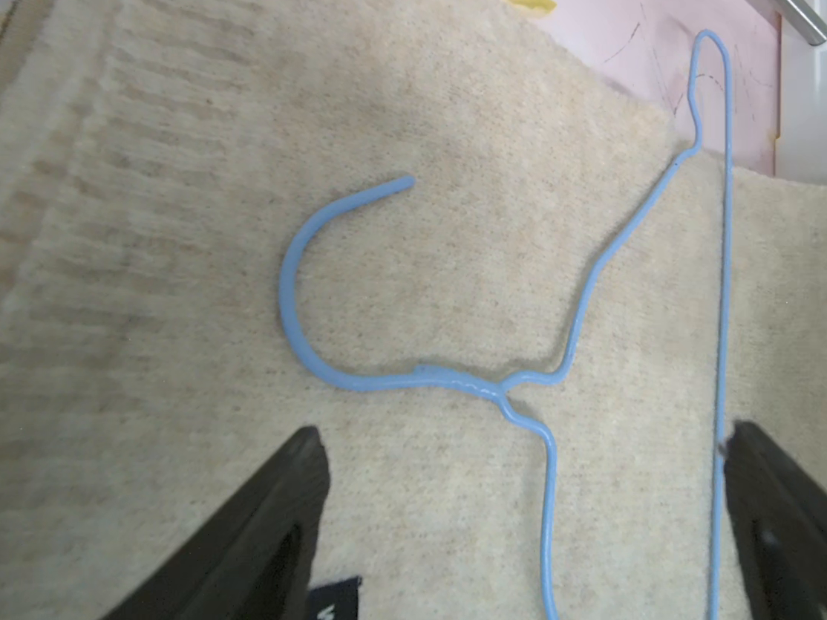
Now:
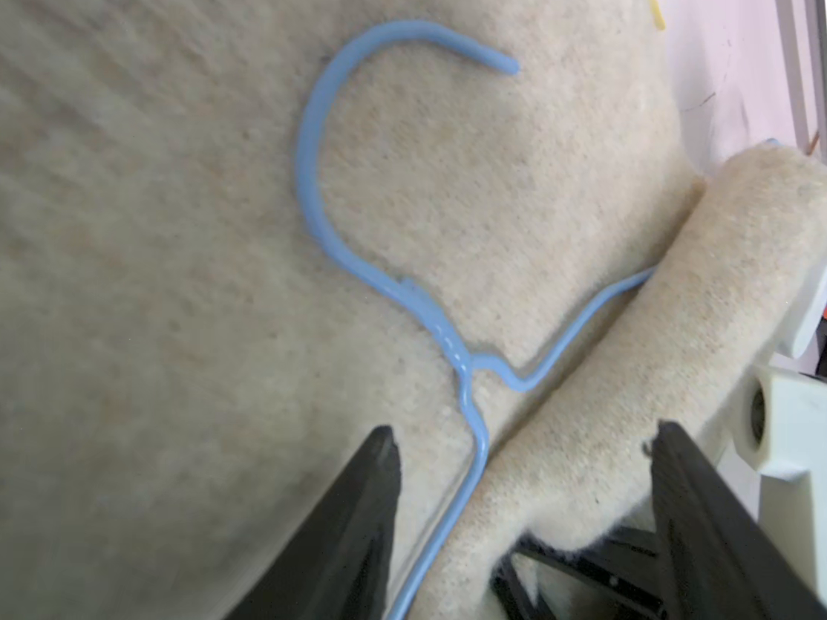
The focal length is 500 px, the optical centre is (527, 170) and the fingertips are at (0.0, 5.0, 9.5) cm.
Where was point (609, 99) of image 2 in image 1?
[509, 102]
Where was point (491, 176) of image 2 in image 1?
[431, 209]
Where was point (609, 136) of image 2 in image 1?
[524, 128]
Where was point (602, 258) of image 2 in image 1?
[574, 219]
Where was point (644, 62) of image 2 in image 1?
[528, 57]
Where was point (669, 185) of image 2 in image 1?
[611, 131]
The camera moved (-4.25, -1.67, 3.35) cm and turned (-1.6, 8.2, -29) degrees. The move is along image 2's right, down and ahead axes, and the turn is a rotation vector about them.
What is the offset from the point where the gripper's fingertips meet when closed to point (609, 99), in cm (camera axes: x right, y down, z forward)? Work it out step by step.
Match in image 1: (509, 102)
Lens distortion: small
Without the rotation = (509, 102) rotated by (1.6, -8.2, 29) degrees = (479, 69)
Disparity in x = 479 - 609 = -130 px
Pixels from centre = 479 - 527 = -48 px
Depth = (focal length * move right - pixels from centre * move ahead) / disparity = (500 * (-4.25) - (-48) * 3.35) / (-130) = (-2125 - (-160.8)) / (-130) = -1964.2 / (-130) = 15.1 cm
Right of the camera = (x - centre x) * depth / focal length = (609 - 527) * 15.1 / 500 = 2.5 cm
Down from the camera = (y - centre y) * depth / focal length = (99 - 170) * 15.1 / 500 = -2.1 cm
Offset = (right, down, depth) - fingertips = (2.5, -2.1, 15.1) - (0.0, 5.0, 9.5) = (2.5, -7.1, 5.6) cm
Between the fingers? no
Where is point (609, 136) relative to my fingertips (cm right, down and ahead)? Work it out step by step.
Match in image 1: (524, 128)
Lens distortion: small
Without the rotation = (524, 128) rotated by (1.6, -8.2, 29) degrees = (479, 100)
Disparity in x = 479 - 609 = -130 px
Pixels from centre = 479 - 527 = -48 px
Depth = (focal length * move right - pixels from centre * move ahead) / disparity = (500 * (-4.25) - (-48) * 3.35) / (-130) = (-2125 - (-160.8)) / (-130) = -1964.2 / (-130) = 15.1 cm
Right of the camera = (x - centre x) * depth / focal length = (609 - 527) * 15.1 / 500 = 2.5 cm
Down from the camera = (y - centre y) * depth / focal length = (136 - 170) * 15.1 / 500 = -1.0 cm
Offset = (right, down, depth) - fingertips = (2.5, -1.0, 15.1) - (0.0, 5.0, 9.5) = (2.5, -6.0, 5.6) cm
Between the fingers? no
